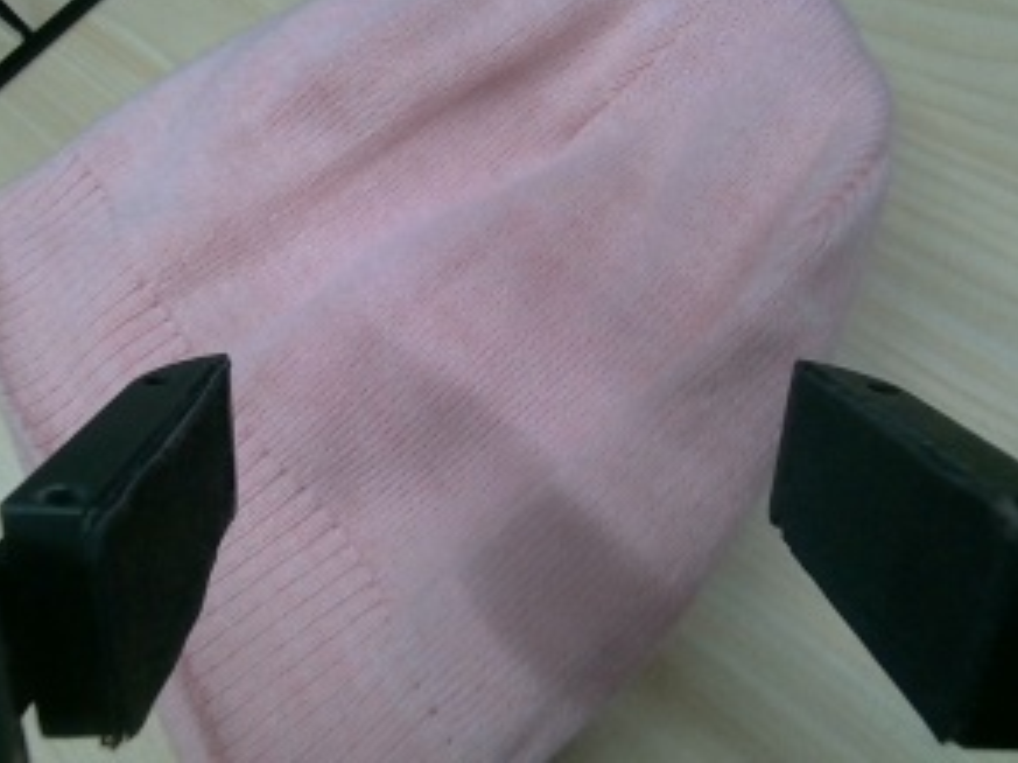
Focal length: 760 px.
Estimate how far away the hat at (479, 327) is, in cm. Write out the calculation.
Physical size: about 15.8 cm
Edges: (297, 14), (659, 637)
Size in the image = sqrt((659 - 297)^2 + (637 - 14)^2) = 721 px
Depth = focal length * physical size / size in the image = 760 * 15.8 / 721 = 16.7 cm
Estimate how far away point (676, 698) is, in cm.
15.2
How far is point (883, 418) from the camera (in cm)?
7.9
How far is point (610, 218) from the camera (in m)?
0.16
